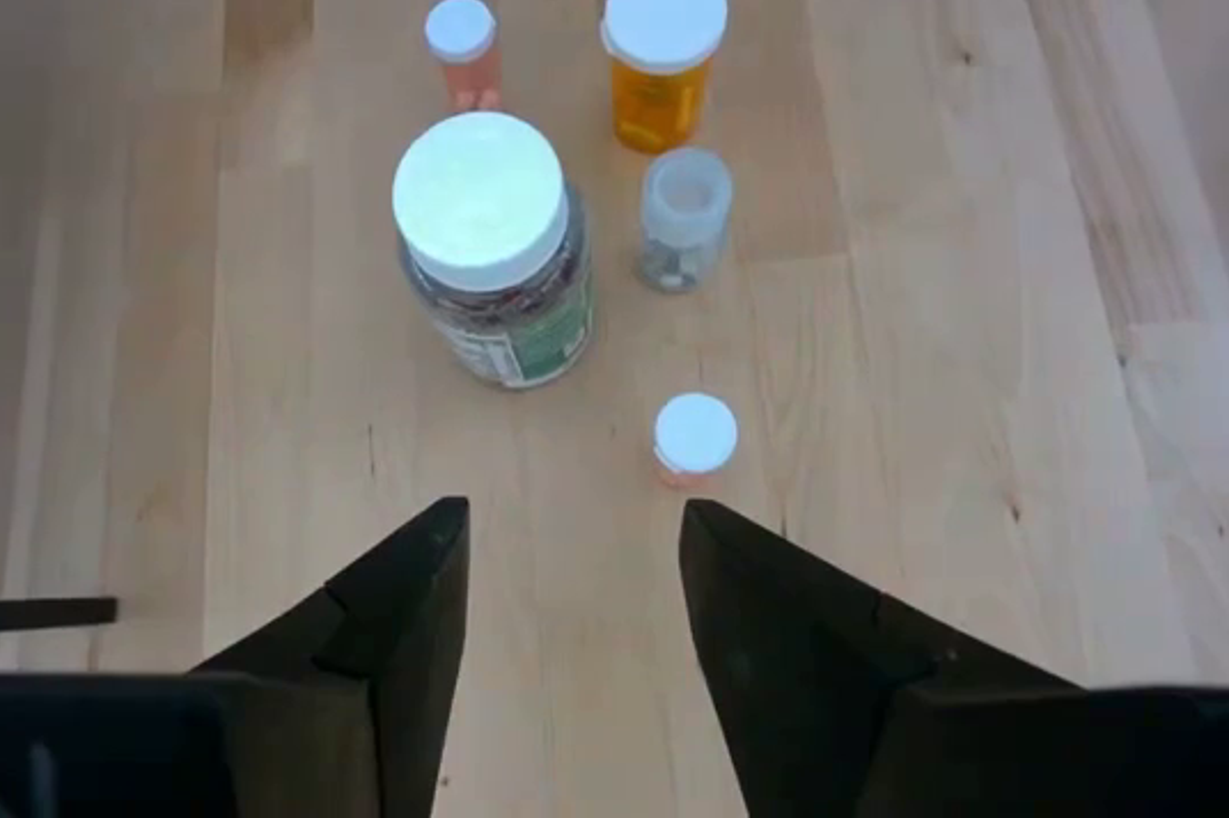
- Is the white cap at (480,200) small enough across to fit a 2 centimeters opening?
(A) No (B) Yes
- (A)
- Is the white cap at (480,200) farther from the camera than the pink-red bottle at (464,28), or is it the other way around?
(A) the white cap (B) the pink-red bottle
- (B)
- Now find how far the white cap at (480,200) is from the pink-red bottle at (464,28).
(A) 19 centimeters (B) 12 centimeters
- (B)
